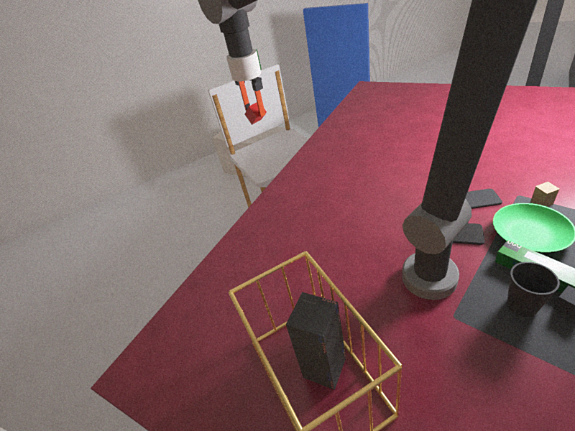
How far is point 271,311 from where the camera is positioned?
0.854m

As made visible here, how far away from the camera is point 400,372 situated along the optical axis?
52.1 centimetres

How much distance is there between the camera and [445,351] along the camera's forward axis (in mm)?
710

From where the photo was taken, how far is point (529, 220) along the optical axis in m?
0.916

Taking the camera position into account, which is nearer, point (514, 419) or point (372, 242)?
point (514, 419)

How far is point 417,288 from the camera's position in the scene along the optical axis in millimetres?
793

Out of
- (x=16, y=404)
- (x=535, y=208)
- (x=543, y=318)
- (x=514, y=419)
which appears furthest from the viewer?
(x=16, y=404)

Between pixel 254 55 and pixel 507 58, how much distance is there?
1.924 feet

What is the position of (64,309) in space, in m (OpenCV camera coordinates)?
(-1.274, 0.539, 2.025)

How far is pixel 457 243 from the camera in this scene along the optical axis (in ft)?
2.972

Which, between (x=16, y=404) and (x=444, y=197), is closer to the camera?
(x=444, y=197)

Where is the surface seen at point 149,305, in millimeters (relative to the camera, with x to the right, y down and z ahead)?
(-756, 493, 1937)

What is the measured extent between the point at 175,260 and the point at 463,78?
1.976 metres

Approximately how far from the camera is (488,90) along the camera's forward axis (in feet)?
1.581

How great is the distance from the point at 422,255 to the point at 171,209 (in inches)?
84.48

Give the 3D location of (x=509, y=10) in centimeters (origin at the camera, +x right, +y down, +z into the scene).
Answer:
(25.8, -23.8, 41.2)

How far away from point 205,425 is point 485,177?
3.290 feet

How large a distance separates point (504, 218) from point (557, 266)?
0.188 m

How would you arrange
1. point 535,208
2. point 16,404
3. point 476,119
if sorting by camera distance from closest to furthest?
point 476,119 → point 535,208 → point 16,404

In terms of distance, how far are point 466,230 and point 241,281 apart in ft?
1.989

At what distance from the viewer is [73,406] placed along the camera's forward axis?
1581mm

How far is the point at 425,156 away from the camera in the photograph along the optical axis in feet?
3.979
